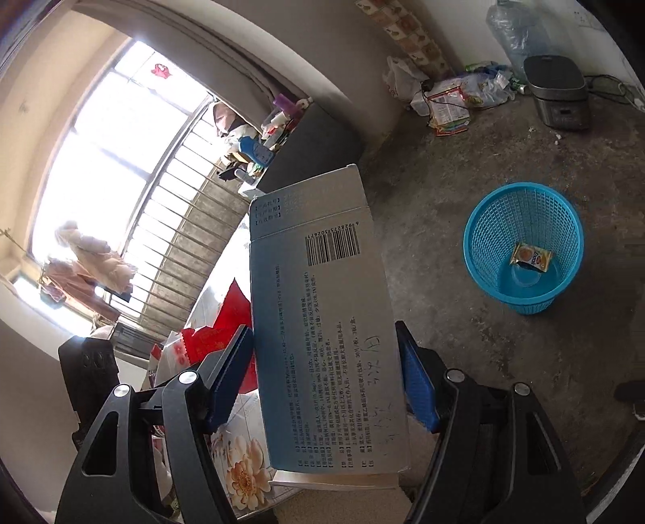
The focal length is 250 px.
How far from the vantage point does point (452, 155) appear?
0.820 m

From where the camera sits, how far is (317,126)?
3.766 feet

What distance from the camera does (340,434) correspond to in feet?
0.308

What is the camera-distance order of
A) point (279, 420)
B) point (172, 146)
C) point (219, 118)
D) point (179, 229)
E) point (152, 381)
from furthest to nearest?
point (179, 229), point (172, 146), point (219, 118), point (152, 381), point (279, 420)

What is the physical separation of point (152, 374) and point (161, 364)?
0.062m

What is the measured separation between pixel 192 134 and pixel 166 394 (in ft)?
8.560

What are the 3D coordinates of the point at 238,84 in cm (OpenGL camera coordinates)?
(-48.1, 107.7, -112.0)

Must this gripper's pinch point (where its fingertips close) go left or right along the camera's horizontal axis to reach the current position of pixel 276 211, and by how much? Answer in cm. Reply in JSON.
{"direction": "left", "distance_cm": 2.6}

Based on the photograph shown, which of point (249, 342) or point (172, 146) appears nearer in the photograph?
point (249, 342)

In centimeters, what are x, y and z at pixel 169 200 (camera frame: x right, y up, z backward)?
(-151.5, 65.6, -209.6)

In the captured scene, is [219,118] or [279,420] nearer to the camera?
[279,420]

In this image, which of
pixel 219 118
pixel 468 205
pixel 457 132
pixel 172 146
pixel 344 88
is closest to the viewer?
pixel 468 205

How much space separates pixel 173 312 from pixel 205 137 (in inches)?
77.72

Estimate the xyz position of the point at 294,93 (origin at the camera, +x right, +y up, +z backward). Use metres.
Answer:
(-0.156, 1.042, -1.225)

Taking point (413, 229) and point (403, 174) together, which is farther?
point (403, 174)

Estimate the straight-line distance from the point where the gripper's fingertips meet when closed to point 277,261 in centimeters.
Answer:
4.6

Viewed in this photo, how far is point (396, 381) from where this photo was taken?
0.093m

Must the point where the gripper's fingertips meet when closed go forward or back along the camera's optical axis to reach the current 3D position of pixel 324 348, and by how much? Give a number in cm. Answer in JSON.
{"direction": "back", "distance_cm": 2.1}

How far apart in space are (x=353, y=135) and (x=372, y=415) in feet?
4.761

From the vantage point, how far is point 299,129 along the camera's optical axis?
1.100m

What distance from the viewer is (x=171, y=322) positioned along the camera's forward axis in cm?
253.7

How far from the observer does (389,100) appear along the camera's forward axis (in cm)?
113.5

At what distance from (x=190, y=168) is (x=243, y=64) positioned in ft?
4.456

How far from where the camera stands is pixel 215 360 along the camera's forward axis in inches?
3.63

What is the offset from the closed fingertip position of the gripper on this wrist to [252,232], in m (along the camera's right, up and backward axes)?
(-0.041, 0.057, -0.014)

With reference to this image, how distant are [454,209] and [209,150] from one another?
2284 mm

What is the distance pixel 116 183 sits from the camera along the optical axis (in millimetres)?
1818
